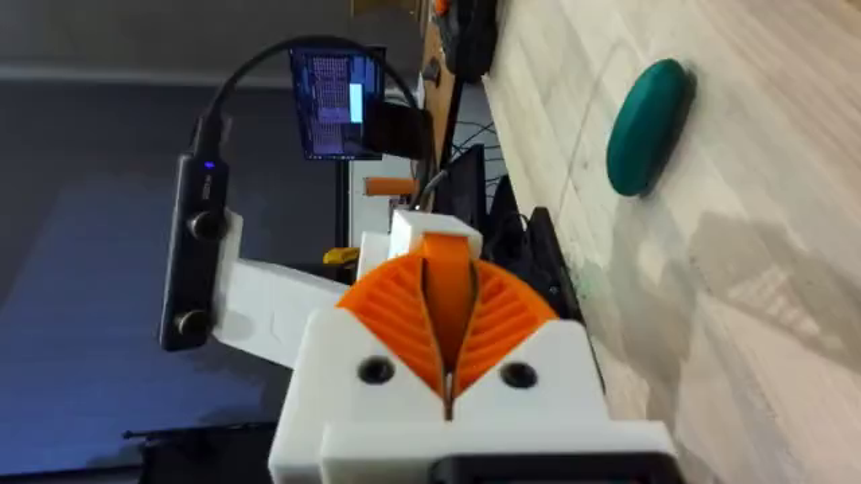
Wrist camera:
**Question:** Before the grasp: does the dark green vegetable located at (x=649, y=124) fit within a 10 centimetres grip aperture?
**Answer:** Yes.

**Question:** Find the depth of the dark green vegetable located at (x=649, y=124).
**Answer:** Depth: 30 centimetres.

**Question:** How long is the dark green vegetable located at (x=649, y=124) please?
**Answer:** Probably 9 centimetres.

